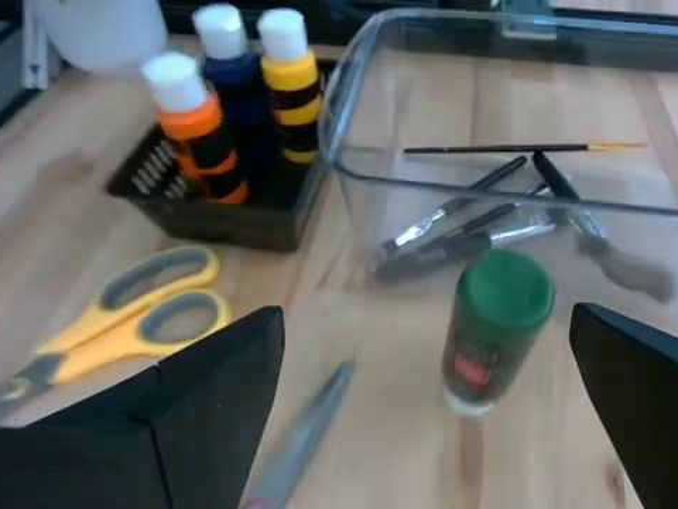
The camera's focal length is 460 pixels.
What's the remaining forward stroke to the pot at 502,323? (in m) 0.036m
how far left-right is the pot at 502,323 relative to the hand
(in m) 0.024m right
